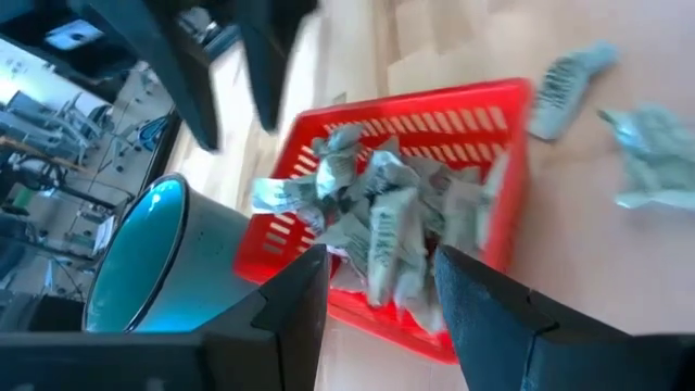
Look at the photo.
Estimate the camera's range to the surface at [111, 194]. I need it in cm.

334.9 cm

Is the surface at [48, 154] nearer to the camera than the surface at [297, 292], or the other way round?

The surface at [297, 292]

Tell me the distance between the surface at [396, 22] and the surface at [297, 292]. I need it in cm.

31.7 cm

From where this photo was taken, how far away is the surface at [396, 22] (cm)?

32.6 cm

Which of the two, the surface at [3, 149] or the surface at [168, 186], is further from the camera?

The surface at [3, 149]

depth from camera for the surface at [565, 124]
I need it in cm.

18.5 cm

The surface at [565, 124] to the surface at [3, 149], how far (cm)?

360.2 cm

